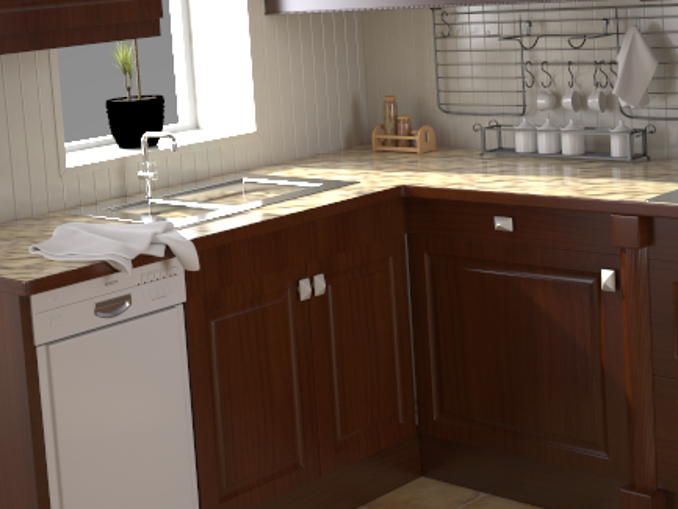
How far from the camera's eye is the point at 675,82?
12.3 feet

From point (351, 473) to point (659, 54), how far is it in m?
1.37

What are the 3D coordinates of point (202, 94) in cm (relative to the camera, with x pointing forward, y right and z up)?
(417, -41, 48)

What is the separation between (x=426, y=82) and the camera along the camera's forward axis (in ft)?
14.0

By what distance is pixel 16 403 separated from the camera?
2823mm

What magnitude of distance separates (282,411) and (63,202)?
30.8 inches

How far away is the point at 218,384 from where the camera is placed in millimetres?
3212

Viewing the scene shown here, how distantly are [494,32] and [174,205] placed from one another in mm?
1162

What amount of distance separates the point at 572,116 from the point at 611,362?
34.4 inches

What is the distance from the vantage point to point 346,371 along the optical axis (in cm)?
355

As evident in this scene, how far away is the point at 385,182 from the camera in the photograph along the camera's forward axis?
366 cm

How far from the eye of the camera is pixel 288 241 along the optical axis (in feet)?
11.0

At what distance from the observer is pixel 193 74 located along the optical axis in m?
4.18

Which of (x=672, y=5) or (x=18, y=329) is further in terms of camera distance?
(x=672, y=5)

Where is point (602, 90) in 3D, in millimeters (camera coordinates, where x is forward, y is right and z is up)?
(3894, 718, 456)

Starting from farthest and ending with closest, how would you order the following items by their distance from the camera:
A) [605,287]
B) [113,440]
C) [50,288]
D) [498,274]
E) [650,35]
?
[650,35] → [498,274] → [605,287] → [113,440] → [50,288]

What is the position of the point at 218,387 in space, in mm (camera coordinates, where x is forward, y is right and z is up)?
(3214, -279, -305)

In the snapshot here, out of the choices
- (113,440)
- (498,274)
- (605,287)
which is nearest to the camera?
(113,440)

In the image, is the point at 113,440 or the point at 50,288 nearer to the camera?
the point at 50,288

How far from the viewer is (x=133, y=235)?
300cm

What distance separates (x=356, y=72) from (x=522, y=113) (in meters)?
0.60

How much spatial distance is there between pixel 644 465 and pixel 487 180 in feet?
2.56

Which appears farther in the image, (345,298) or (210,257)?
(345,298)
